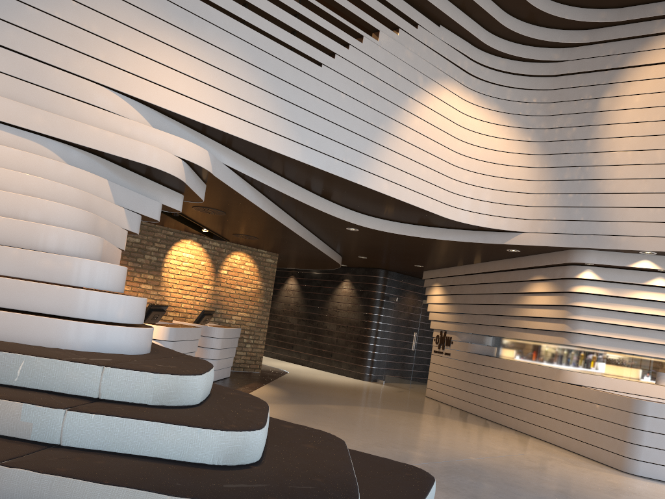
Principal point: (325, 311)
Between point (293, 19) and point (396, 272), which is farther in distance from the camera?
point (396, 272)

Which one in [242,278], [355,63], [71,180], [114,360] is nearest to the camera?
[114,360]

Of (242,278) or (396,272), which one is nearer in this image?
(242,278)

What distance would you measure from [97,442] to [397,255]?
8762 millimetres

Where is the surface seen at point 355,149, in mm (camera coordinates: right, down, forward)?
(335, -1833, 6467)

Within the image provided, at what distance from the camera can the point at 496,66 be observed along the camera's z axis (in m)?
7.85

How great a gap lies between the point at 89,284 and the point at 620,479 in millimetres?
6014

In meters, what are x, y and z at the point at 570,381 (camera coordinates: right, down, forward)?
(3.49, 0.99, 8.17)

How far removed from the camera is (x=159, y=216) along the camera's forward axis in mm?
5437

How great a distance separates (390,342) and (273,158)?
8.20 m

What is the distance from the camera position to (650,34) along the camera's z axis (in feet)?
23.4

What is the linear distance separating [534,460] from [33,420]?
232 inches

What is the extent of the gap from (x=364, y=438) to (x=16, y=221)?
4.41 metres

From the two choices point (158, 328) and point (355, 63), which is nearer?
point (355, 63)

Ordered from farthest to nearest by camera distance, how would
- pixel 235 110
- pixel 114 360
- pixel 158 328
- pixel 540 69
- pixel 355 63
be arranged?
pixel 540 69
pixel 158 328
pixel 355 63
pixel 235 110
pixel 114 360

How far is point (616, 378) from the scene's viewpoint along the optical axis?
26.8 ft

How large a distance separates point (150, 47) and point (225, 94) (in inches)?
30.0

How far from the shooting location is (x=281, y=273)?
1640 cm

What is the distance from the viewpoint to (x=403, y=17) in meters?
6.92

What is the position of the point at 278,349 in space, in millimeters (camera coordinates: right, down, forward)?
(-1316, 1076, 16051)

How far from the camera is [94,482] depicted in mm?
2183

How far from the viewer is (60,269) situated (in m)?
3.37

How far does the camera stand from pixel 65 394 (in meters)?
2.82
